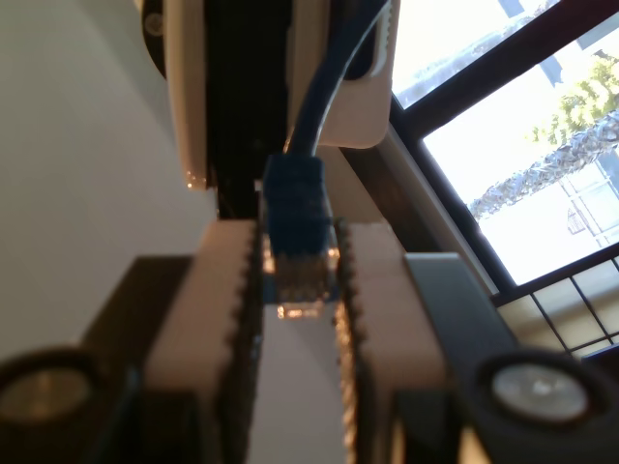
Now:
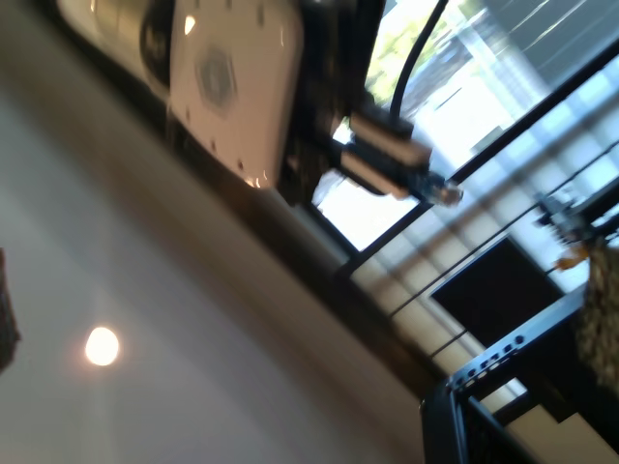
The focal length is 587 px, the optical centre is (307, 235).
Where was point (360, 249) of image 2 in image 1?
[518, 283]
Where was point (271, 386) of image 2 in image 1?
hidden
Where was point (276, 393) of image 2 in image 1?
hidden
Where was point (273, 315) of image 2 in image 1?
hidden
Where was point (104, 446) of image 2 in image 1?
hidden
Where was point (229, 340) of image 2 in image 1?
hidden
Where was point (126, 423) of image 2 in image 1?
hidden
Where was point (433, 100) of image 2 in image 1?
out of view
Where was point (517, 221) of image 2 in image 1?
out of view
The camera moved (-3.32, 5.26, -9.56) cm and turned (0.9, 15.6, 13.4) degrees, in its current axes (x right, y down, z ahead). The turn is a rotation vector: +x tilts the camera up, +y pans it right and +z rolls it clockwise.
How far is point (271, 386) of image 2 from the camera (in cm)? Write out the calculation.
Same point in image 1: hidden, so can't triangulate
Estimated depth ≈ 217.8 cm
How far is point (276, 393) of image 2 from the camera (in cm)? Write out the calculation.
Same point in image 1: hidden, so can't triangulate
Estimated depth ≈ 217.4 cm
